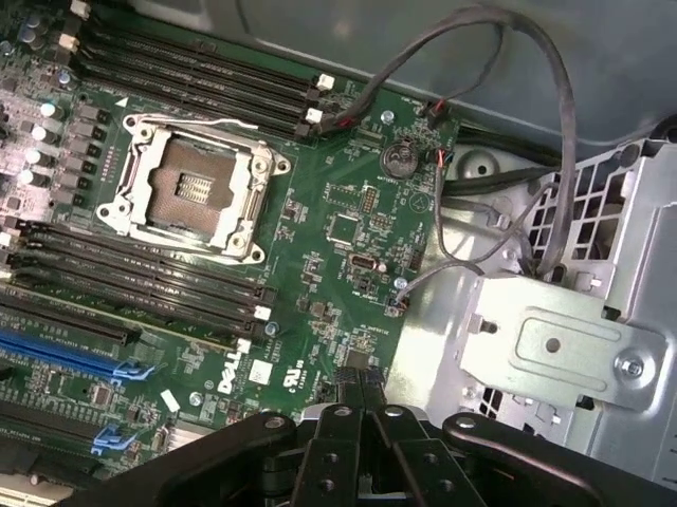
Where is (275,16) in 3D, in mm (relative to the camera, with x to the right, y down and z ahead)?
(-32, -125, 213)

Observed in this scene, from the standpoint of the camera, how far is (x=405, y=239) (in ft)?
0.831

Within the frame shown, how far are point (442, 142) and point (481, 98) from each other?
0.106ft

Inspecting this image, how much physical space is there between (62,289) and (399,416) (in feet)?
0.710

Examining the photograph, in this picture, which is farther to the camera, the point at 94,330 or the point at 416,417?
the point at 94,330

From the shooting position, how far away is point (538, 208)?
0.259 metres

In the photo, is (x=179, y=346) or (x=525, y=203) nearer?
(x=179, y=346)

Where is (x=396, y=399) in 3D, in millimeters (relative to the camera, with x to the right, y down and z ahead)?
(38, 91, 267)

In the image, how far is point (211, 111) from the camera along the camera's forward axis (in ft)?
0.808

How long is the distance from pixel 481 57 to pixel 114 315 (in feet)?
0.743

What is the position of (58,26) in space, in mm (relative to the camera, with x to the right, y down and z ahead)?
(-166, -139, 246)

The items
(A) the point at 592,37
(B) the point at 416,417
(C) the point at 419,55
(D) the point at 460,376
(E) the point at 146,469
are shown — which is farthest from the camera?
(D) the point at 460,376

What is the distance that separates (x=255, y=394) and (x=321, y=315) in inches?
2.44

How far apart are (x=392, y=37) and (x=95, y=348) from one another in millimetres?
240

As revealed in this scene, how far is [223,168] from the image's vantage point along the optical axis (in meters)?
0.246

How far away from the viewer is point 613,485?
0.077 m

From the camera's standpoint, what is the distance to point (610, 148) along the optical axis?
0.811ft

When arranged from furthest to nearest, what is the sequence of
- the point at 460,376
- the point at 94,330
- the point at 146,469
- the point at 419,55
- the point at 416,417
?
the point at 460,376 > the point at 94,330 > the point at 419,55 > the point at 416,417 > the point at 146,469

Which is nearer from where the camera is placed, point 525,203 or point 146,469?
point 146,469

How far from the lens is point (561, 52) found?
0.587ft

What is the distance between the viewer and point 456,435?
9.8cm

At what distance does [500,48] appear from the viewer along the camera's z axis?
18.3 centimetres

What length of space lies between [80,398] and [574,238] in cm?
29.4
